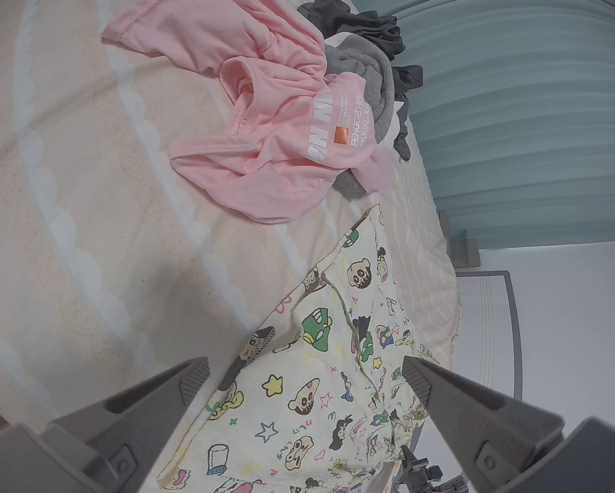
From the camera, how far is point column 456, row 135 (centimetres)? 105.0 centimetres.
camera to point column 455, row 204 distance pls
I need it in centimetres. 136.4 centimetres.
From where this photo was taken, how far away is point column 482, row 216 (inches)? 50.7 inches.
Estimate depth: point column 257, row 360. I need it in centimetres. 15.7 centimetres.
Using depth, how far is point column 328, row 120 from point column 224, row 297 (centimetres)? 18.1 centimetres.
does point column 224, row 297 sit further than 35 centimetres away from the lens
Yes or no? No.
